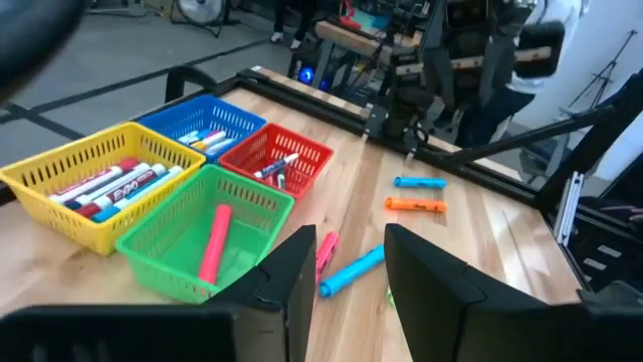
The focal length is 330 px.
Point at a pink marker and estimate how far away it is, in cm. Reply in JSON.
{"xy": [211, 259], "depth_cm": 32.5}
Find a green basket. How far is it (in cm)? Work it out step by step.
Position in the image: (164, 242)
Edges: (148, 286), (263, 186)
Span in pixels = √((263 − 148)² + (286 − 186)²) = 152 px
Real span ≈ 15.3 cm
Depth = focal length × real span ÷ span in pixels = 330 × 15.3 ÷ 152 = 33.2 cm
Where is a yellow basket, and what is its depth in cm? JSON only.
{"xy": [41, 175], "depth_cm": 31.6}
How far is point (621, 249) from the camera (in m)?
0.69
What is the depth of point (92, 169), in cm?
36.7
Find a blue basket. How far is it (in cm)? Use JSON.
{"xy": [202, 114], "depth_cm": 53.0}
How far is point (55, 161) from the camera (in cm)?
32.6
